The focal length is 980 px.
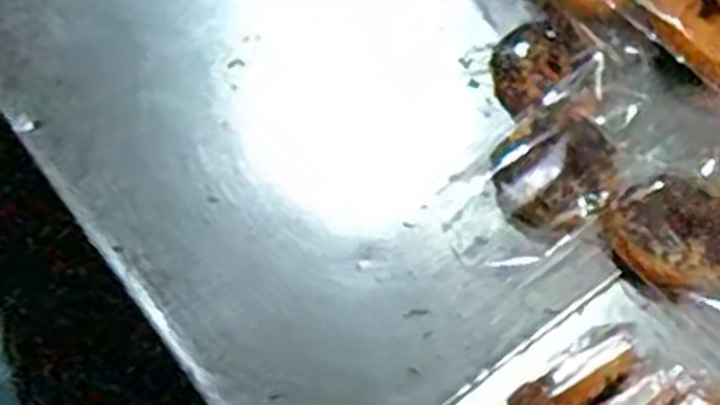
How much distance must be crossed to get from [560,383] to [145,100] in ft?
1.444

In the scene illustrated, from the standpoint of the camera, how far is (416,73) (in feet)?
2.736

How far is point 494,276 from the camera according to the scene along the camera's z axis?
74.9 cm

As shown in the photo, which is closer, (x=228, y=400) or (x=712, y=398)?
(x=712, y=398)

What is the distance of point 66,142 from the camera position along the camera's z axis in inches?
33.61

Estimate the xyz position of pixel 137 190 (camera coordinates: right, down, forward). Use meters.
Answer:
(-0.172, -0.008, 0.827)

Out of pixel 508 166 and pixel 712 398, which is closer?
pixel 712 398

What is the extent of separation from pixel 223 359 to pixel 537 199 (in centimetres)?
26.4

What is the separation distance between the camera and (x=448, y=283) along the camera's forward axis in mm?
752

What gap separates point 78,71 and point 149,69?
0.197 ft

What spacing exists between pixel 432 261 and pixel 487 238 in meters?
0.046

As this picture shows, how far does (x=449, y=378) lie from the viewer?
28.31 inches

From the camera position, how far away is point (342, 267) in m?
0.763

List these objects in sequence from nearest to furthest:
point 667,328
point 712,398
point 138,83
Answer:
point 712,398 → point 667,328 → point 138,83

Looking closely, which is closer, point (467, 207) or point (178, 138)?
point (467, 207)

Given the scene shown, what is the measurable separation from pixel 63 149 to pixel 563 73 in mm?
407

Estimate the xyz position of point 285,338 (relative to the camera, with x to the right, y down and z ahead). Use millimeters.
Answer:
(-53, 102, 748)

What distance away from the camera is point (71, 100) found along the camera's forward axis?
0.874 metres

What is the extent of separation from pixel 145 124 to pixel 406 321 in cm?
28.1

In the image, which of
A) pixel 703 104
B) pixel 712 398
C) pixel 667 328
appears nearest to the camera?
pixel 712 398

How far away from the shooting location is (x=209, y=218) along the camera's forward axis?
80.3cm

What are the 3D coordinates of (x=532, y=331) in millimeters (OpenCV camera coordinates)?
(129, 98, 728)

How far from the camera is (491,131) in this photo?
79.0cm
